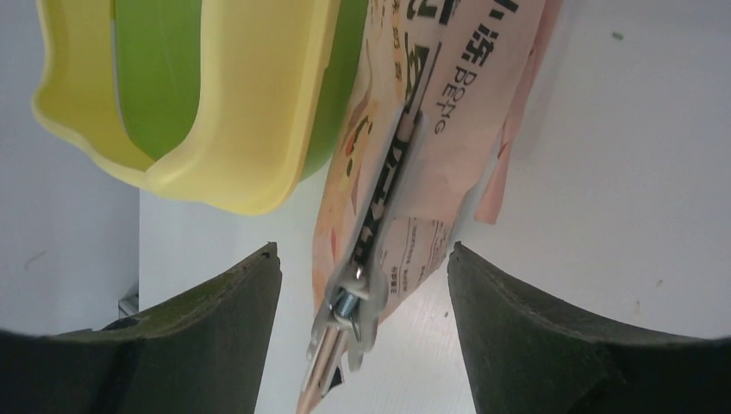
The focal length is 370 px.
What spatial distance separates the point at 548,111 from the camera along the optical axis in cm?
24.3

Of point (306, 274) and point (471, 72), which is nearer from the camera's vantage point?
point (471, 72)

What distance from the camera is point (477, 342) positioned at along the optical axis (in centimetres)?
11.0

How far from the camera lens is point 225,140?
229mm

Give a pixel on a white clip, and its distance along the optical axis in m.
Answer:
(379,216), 0.134 m

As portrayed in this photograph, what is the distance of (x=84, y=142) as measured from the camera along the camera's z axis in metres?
0.306

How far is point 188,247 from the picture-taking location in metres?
0.519

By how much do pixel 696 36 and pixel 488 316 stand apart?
213 millimetres

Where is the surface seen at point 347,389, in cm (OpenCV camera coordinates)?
(-2.2, 19.0, 38.7)

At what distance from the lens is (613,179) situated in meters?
0.229

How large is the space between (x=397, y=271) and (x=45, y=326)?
0.673 m

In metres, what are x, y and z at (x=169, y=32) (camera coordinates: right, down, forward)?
(-0.218, -0.191, 0.403)

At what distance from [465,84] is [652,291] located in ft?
0.597

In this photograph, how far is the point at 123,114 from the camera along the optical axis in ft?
1.226

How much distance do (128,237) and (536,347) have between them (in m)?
0.727

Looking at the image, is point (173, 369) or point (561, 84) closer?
point (173, 369)

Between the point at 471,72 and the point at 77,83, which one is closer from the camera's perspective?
the point at 471,72

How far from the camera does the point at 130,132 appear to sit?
0.379m
